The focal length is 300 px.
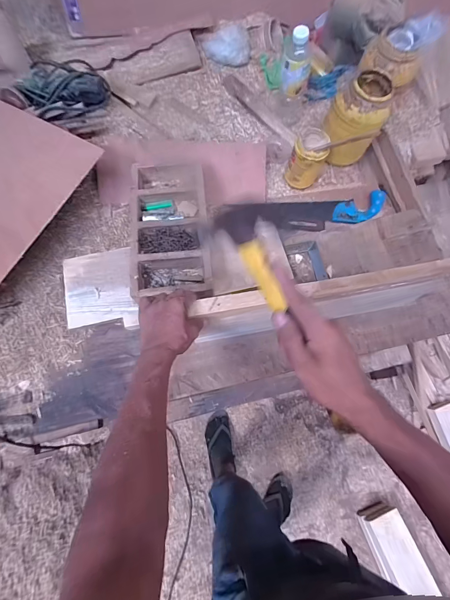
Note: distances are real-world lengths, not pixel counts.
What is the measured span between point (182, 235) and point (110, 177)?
27.6cm

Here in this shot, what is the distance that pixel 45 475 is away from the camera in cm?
91.6

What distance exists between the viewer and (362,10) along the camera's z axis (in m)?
0.802

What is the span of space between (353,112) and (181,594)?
1.669m

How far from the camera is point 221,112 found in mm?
917

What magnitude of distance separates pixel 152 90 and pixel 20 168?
1.444 feet

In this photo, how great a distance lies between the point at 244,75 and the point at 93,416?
3.494 feet

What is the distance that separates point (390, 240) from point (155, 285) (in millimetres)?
648

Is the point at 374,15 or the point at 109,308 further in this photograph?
the point at 374,15

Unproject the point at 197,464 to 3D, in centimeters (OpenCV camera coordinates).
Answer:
(-11.7, 69.8, 127.6)

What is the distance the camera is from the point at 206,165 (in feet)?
2.754

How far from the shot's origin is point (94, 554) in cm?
24.6

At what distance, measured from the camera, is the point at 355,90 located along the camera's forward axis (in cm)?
74.4

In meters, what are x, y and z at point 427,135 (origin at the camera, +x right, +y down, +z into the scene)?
(0.659, -0.537, 0.980)

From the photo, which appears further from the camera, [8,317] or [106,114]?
[106,114]

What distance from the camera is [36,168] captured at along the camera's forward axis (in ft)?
2.289

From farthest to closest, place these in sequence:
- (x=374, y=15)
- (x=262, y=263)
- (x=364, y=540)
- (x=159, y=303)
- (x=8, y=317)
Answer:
(x=364, y=540), (x=374, y=15), (x=8, y=317), (x=159, y=303), (x=262, y=263)

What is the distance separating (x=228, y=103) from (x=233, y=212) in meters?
0.409

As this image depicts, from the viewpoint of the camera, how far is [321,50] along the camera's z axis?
2.900 feet

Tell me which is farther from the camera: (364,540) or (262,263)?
(364,540)

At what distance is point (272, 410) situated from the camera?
54.36 inches

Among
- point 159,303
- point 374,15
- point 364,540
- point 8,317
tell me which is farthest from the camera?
point 364,540

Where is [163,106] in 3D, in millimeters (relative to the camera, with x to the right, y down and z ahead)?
(-178, -564, 876)
